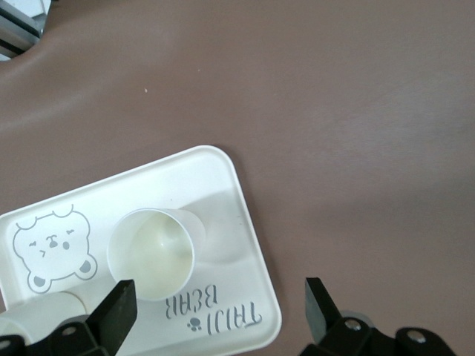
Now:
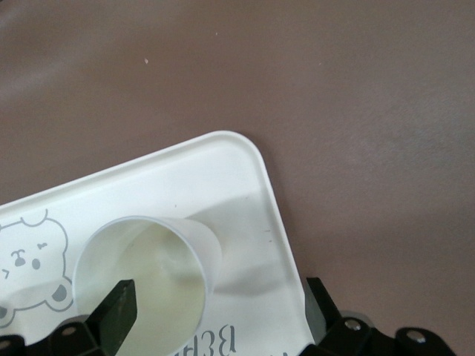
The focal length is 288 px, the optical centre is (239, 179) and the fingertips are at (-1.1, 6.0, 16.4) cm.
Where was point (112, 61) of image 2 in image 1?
[119, 91]
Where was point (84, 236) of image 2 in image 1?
[104, 223]
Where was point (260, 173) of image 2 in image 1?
[232, 176]
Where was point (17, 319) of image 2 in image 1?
[53, 286]
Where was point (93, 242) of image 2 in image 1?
[117, 229]
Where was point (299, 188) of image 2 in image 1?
[260, 185]
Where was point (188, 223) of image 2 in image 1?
[181, 212]
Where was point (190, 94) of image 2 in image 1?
[179, 116]
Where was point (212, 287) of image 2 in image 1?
[199, 256]
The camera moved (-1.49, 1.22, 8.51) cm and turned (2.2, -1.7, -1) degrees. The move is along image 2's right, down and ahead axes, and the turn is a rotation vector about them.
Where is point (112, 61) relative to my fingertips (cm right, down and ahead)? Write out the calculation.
In image 1: (119, 91)
Lens distortion: small
Corrected for the turn = (119, 91) rotated by (-2.2, 1.7, 1) degrees = (132, 102)
Parallax in y = 102 − 61 = 41 px
Pixels from centre = 102 − 179 = -77 px
Depth = (focal length × move down − pixels from centre × move ahead) / parallax = (288 × 1.22 − (-77) × 8.51) / 41 = (351.36 − (-655.27)) / 41 = 1006.63 / 41 = 24.6 cm
Right of the camera = (x − centre x) × depth / focal length = (112 − 239) × 24.6 / 288 = -10.8 cm
Down from the camera = (y − centre y) × depth / focal length = (61 − 179) × 24.6 / 288 = -10.1 cm
Offset = (right, down, depth) − fingertips = (-10.8, -10.1, 24.6) − (-1.1, 6.0, 16.4) = (-9.7, -16.1, 8.2) cm
Between the fingers? no
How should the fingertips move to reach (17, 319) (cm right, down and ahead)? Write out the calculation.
In image 1: (53, 286)
Lens distortion: small
Corrected for the turn = (53, 286) rotated by (-2.2, 1.7, 1) degrees = (60, 293)
Parallax in x = 60 − 17 = 43 px
Pixels from centre = 60 − 239 = -179 px
Depth = (focal length × move right − pixels from centre × move ahead) / parallax = (288 × (-1.49) − (-179) × 8.51) / 43 = (-429.12 − (-1523.29)) / 43 = 1094.17 / 43 = 25.4 cm
Right of the camera ≈ -19.8 cm
Down from the camera ≈ 12.4 cm
Offset = (right, down, depth) − fingertips = (-19.8, 12.4, 25.4) − (-1.1, 6.0, 16.4) = (-18.7, 6.4, 9.0) cm
Between the fingers? no
